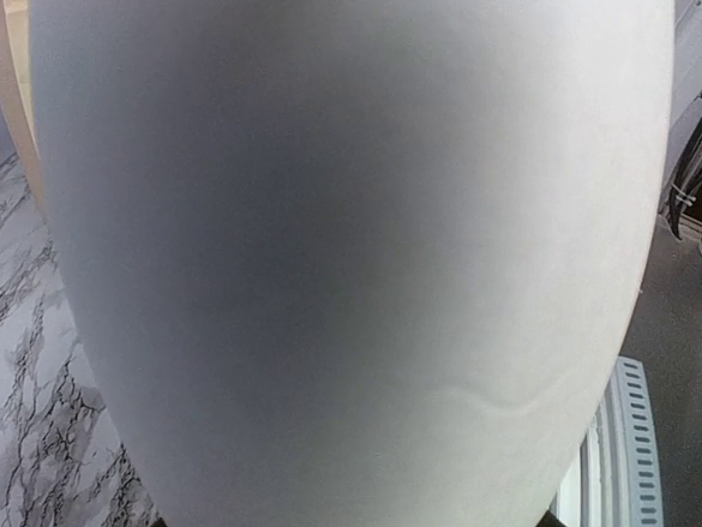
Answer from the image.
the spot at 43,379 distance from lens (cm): 24.1
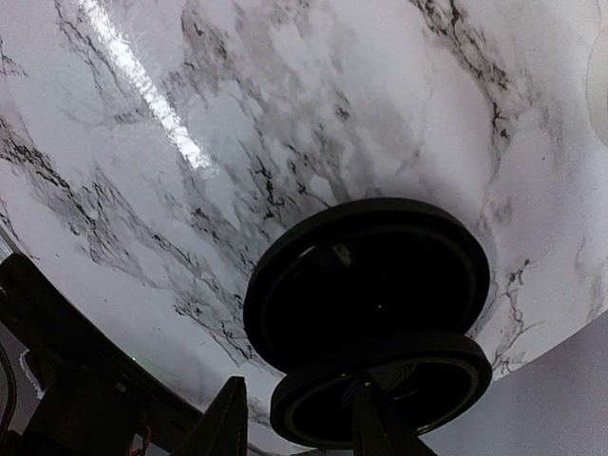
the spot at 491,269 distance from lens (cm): 12.9
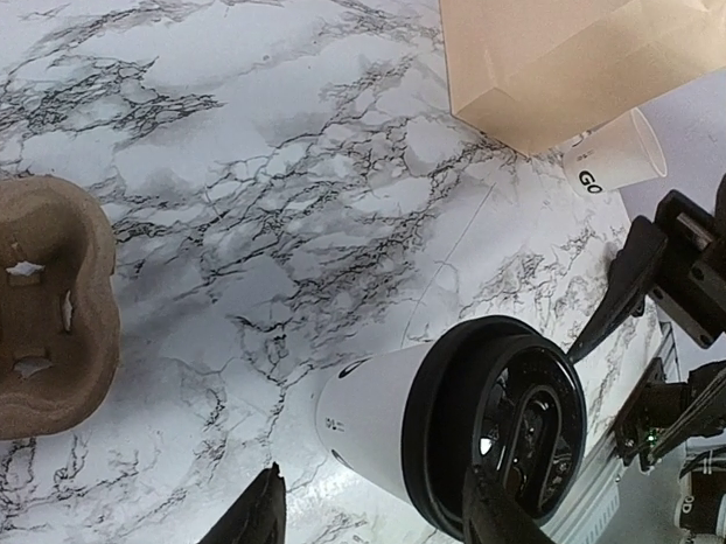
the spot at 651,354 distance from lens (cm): 46.9
